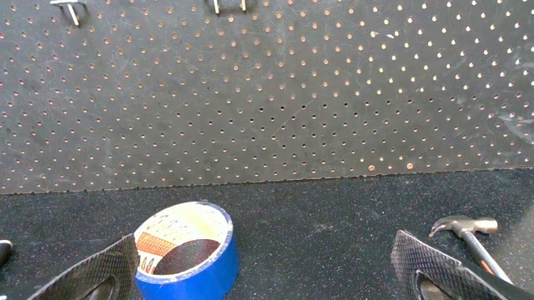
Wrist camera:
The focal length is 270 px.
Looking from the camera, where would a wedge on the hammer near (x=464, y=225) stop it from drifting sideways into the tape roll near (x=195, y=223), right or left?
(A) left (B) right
(A)
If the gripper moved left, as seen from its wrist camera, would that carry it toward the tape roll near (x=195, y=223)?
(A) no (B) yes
(B)
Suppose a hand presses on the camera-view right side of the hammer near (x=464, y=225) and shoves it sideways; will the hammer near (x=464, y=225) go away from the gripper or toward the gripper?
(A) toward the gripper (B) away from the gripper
(A)
